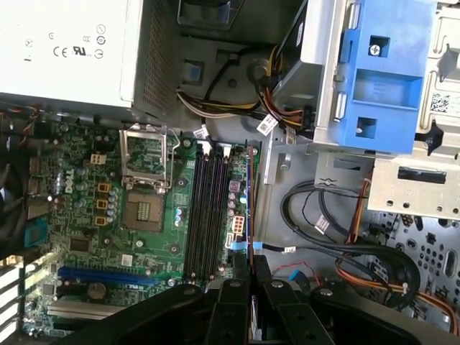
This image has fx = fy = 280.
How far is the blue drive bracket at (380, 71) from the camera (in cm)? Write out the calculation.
True span: about 4.5 cm
Opposite edges: (339, 65), (423, 79)
Span in the image = sqrt((423 - 339)^2 + (79 - 65)^2) = 85 px
Distance from the camera = focal length * true span / span in the image = 280 * 4.5 / 85 = 14.8 cm
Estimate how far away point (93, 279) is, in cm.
30.8
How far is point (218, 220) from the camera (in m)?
0.308
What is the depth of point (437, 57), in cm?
16.1
